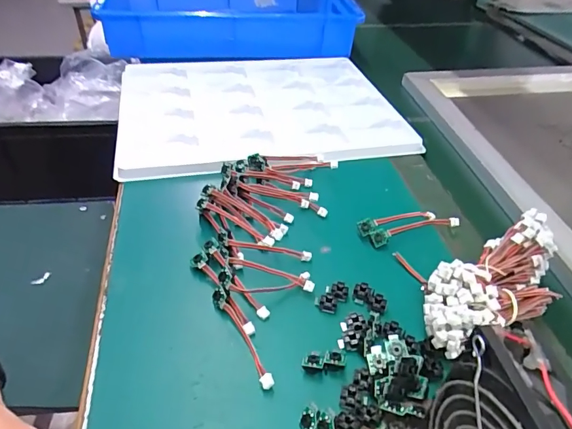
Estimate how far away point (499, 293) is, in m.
0.320
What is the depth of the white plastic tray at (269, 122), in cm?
60.3
